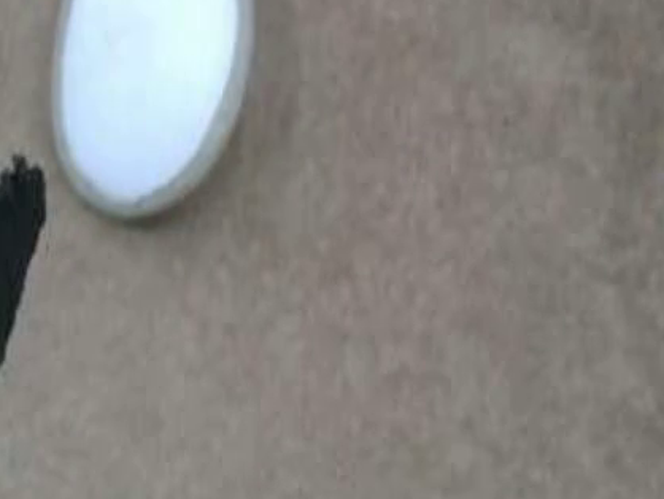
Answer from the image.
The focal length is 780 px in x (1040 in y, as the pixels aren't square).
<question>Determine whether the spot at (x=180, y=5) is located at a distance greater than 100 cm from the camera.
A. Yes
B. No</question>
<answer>B</answer>
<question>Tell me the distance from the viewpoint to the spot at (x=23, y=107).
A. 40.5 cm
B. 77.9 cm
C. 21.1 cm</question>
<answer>A</answer>
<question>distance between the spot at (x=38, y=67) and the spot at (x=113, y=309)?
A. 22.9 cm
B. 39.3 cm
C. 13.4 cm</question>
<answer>C</answer>
